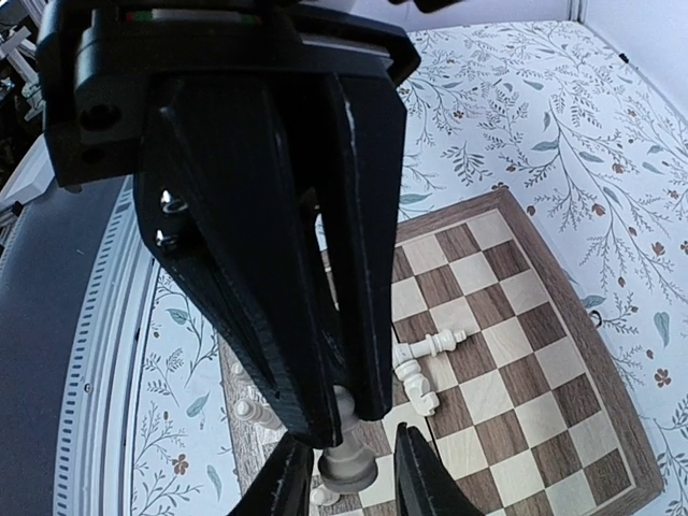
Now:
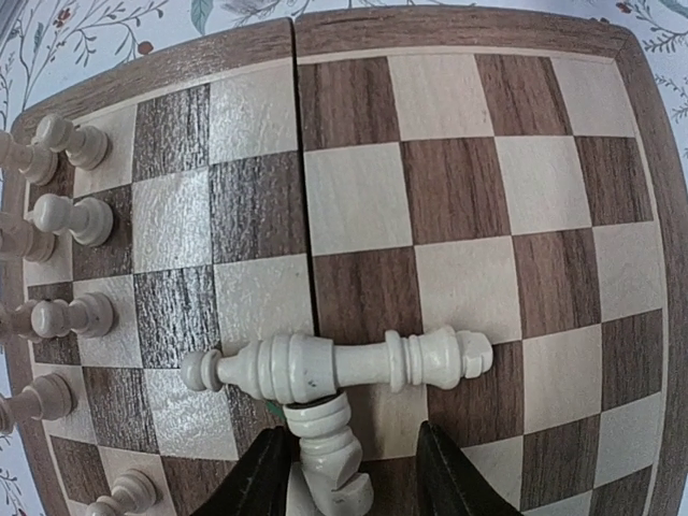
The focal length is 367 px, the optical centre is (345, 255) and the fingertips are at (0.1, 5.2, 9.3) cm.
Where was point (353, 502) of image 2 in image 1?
[430, 402]
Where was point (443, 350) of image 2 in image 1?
[447, 335]
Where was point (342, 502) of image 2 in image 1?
[425, 401]
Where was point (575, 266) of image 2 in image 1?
[495, 298]
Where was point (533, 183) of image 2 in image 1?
[469, 274]
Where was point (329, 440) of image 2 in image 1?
[413, 375]
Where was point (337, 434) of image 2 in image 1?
[415, 373]
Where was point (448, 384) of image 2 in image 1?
[452, 347]
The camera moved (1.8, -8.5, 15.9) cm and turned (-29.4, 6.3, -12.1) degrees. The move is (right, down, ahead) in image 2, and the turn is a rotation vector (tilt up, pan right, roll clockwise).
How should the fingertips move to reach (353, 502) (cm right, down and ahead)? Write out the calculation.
Same point in image 1: (430, 402)
Lens distortion: noticeable, but triangulation still works here
Corrected for the turn = (430, 402) rotated by (29.4, -6.3, 12.1) degrees = (373, 216)
Shift in y = 216 - 502 = -286 px
Pixels from centre = 216 - 255 = -39 px
Depth = (focal length × move down - pixels from centre × move ahead) / shift = (367 × (-8.5) - (-39) × 15.9) / (-286) = (-3119.5 - (-620.1)) / (-286) = -2499.4 / (-286) = 8.7 cm
Right of the camera ≈ 0.2 cm
Down from the camera ≈ 7.0 cm
From the fingertips = (right, down, depth) - fingertips = (0.2, 7.0, 8.7) - (0.1, 5.2, 9.3) = (0.1, 1.8, -0.6) cm
If I closed now, would that point be between the fingertips? maybe
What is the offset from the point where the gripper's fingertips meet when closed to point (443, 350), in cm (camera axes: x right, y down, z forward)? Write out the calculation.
Same point in image 1: (447, 335)
Lens distortion: small
Corrected for the turn = (447, 335) rotated by (29.4, -6.3, 12.1) degrees = (406, 159)
Shift in y = 159 - 350 = -191 px
Pixels from centre = 159 - 255 = -96 px
Depth = (focal length × move down - pixels from centre × move ahead) / shift = (367 × (-8.5) - (-96) × 15.9) / (-191) = (-3119.5 - (-1526.4)) / (-191) = -1593.1 / (-191) = 8.3 cm
Right of the camera ≈ 2.3 cm
Down from the camera ≈ 2.3 cm
From the fingertips = (right, down, depth) - fingertips = (2.3, 2.3, 8.3) - (0.1, 5.2, 9.3) = (2.2, -2.9, -1.0) cm
If I closed now, would that point be between the fingertips? no
